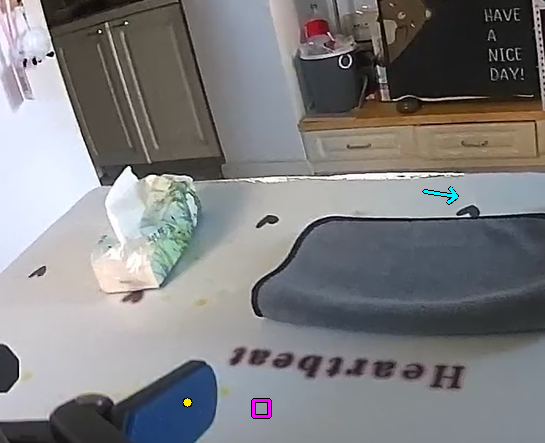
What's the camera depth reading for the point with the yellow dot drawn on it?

The point with the yellow dot drawn on it sits about 0.121 m away.

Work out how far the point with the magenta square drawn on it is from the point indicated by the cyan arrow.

My estimate is 0.370 m.

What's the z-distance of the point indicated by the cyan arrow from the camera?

Its depth is about 0.699 m.

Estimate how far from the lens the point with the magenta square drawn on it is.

0.490 m, roughly.

